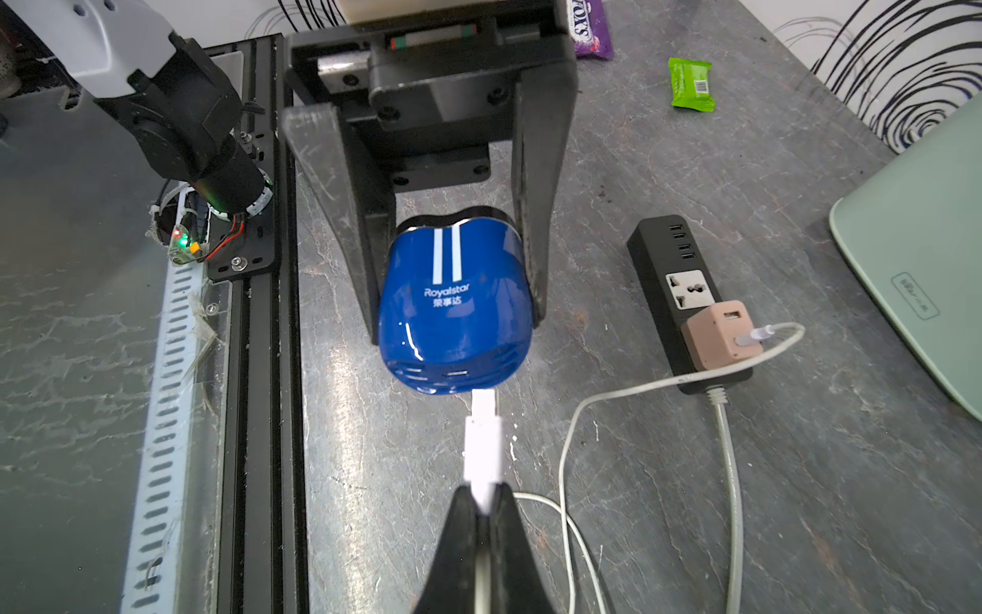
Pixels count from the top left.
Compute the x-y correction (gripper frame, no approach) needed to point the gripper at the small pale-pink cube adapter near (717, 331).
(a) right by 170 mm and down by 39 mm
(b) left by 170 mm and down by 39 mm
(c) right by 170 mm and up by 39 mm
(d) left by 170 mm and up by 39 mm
(a) right by 170 mm and down by 39 mm
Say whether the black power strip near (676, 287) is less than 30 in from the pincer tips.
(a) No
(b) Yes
(b) Yes
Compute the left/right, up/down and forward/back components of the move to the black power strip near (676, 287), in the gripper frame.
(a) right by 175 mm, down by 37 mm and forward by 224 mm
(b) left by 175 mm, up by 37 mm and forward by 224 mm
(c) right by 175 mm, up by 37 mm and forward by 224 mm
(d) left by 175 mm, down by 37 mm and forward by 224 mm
(a) right by 175 mm, down by 37 mm and forward by 224 mm
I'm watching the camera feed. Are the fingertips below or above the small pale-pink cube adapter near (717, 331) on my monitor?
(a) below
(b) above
(a) below
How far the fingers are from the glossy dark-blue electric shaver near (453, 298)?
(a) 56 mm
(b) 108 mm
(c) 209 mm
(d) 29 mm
(a) 56 mm
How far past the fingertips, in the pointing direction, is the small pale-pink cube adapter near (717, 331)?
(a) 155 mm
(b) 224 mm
(a) 155 mm
